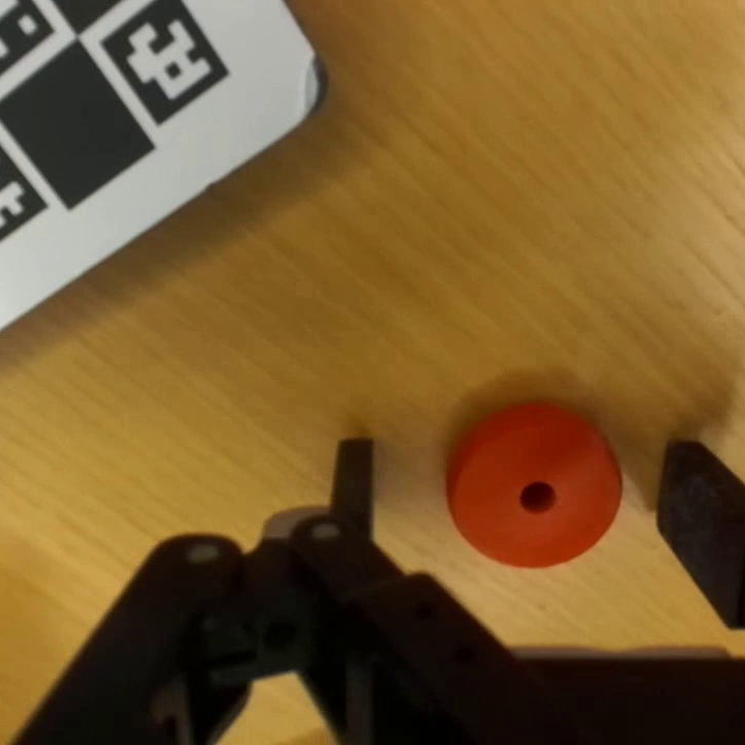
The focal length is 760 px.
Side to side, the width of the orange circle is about 36 millimeters.
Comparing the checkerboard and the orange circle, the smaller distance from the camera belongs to the checkerboard.
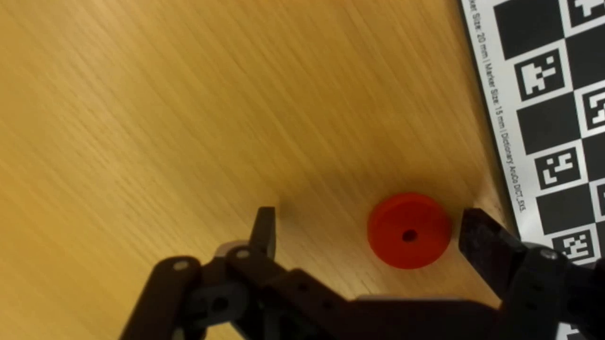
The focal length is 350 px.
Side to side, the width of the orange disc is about 37 millimeters.
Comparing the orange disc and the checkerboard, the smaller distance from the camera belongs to the checkerboard.
